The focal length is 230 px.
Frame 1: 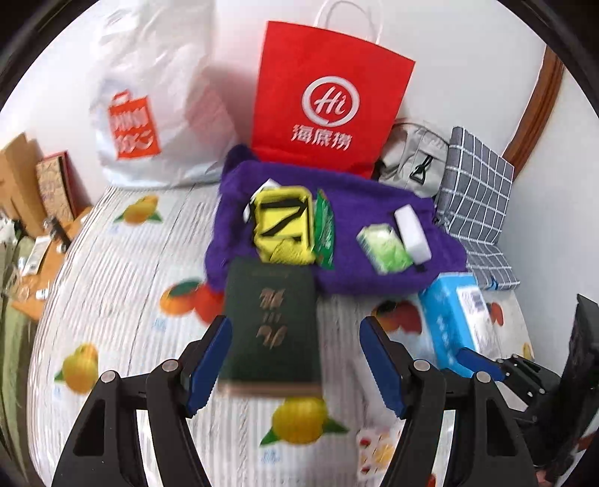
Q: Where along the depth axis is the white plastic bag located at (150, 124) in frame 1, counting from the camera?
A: 207 millimeters.
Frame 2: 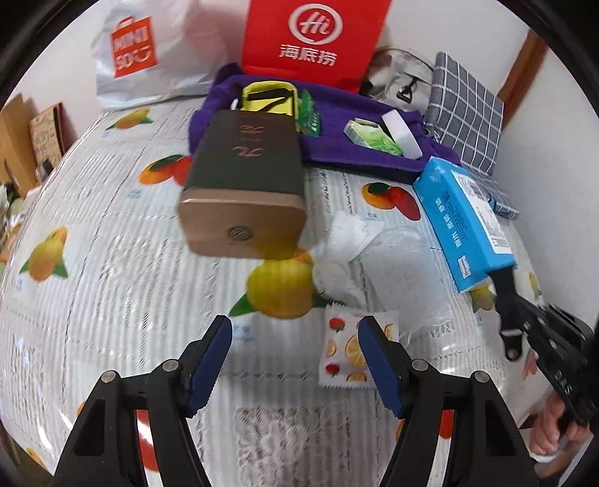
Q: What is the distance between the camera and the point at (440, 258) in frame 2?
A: 225 millimeters.
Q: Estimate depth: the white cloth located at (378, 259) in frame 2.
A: 202 millimeters.
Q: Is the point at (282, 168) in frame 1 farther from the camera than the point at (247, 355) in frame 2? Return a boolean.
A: True
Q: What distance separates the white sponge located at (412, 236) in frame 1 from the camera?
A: 303 millimeters.
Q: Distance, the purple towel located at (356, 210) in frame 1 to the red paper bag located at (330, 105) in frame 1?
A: 180 millimeters.
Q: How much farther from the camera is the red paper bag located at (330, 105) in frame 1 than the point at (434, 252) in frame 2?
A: 62 millimeters.
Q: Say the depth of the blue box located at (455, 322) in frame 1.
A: 219 millimeters.
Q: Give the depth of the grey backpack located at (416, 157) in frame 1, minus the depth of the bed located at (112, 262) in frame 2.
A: 228 millimeters.
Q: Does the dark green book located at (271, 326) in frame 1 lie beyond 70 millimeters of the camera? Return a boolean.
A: True
